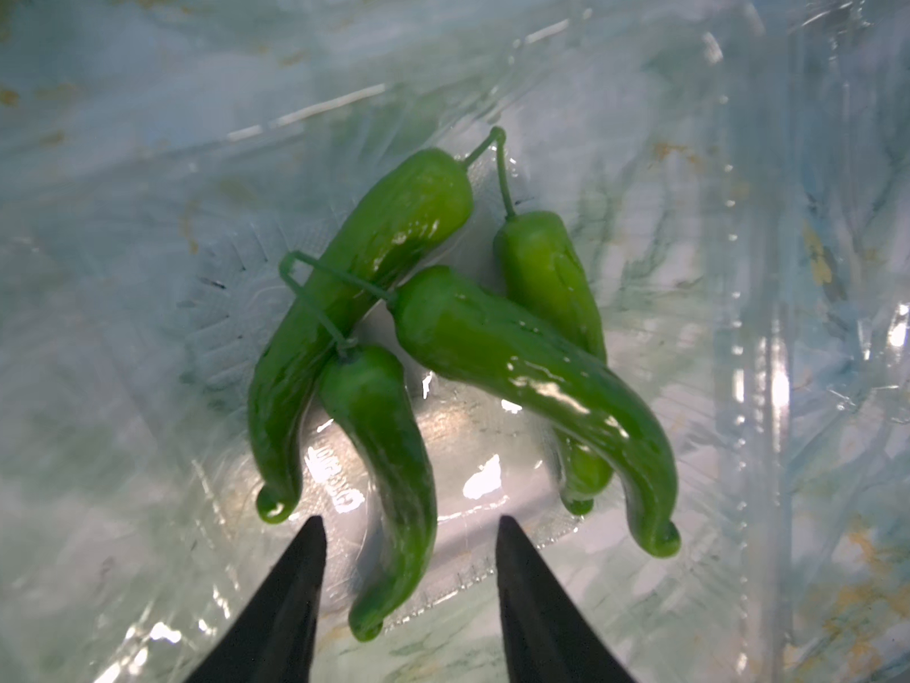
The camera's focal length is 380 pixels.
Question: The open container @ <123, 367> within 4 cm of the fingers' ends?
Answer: No.

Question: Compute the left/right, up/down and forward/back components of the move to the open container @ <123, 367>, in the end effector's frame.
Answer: 7.1 cm left / 3.5 cm up / 2.0 cm forward.

